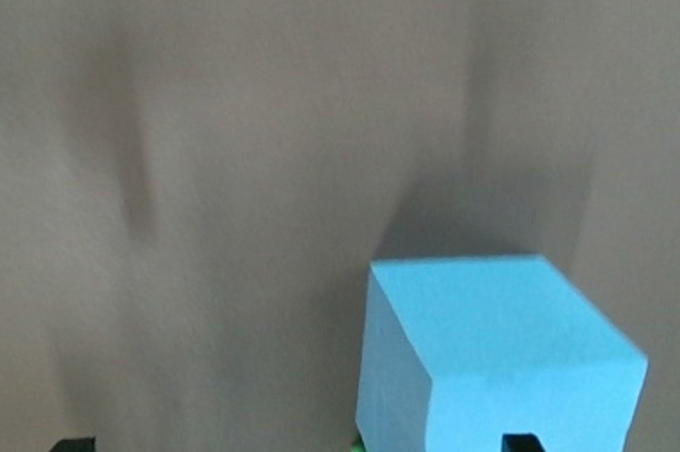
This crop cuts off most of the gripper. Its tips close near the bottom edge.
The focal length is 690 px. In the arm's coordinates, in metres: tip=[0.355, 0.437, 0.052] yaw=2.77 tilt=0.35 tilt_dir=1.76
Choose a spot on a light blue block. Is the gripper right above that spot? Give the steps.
Light blue block: at (485, 346)
Going straight down, the gripper lands at: (274, 324)
Error right in the picture ≈ 0.047 m
Error up in the picture ≈ 0.020 m (measured parallel to the ground, though from here the point appears below the landing spot)
Picture right, in the arm's axes = (cos(yaw), sin(yaw)) = (cos(2.77), sin(2.77)) = (-0.932, 0.363)
Picture up, in the arm's axes = (-sin(yaw), cos(yaw)) = (-0.363, -0.932)
Move = error right * picture right + error up * picture up = 0.047 * (-0.932, 0.363) + 0.020 * (-0.363, -0.932) = (-0.051, -0.002) m
Target = tip + move = (0.355, 0.437) + (-0.051, -0.002) = (0.304, 0.435) m
Length of the move = sqrt((-0.051)^2 + (-0.002)^2) = 0.051 m
Lined up (within 0.02 m)? 0.051 >= 0.02, so no
